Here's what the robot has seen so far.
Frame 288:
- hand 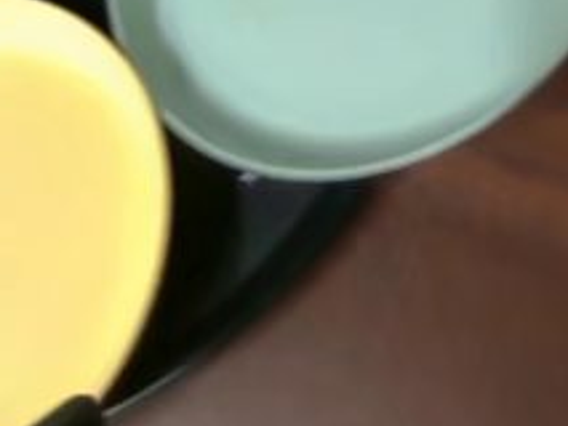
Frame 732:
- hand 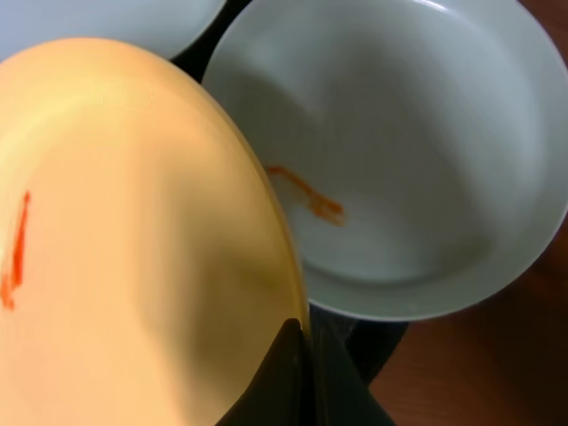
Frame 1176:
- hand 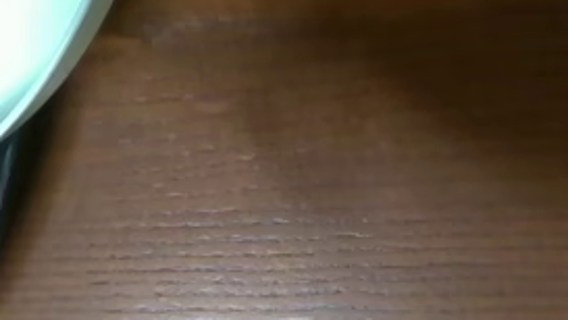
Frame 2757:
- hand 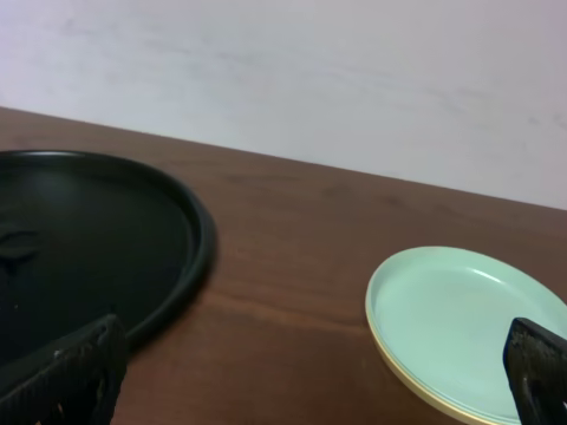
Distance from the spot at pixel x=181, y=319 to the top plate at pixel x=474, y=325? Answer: The top plate at pixel x=474, y=325 and the spot at pixel x=181, y=319 are 25.8cm apart.
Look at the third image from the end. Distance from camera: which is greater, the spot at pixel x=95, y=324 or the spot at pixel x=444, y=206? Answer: Of the spot at pixel x=95, y=324 and the spot at pixel x=444, y=206, the one farther from the camera is the spot at pixel x=444, y=206.
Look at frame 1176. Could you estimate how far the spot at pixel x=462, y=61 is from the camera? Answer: The distance from the camera to the spot at pixel x=462, y=61 is 16.9cm.
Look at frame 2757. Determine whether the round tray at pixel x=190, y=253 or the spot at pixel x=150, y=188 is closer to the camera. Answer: For the round tray at pixel x=190, y=253 versus the spot at pixel x=150, y=188, closer to the camera is the round tray at pixel x=190, y=253.
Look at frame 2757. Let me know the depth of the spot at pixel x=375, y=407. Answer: The depth at the spot at pixel x=375, y=407 is 26.6cm.
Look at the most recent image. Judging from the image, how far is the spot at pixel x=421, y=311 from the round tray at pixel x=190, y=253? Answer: A string stretched from the spot at pixel x=421, y=311 to the round tray at pixel x=190, y=253 would measure 22.6cm.
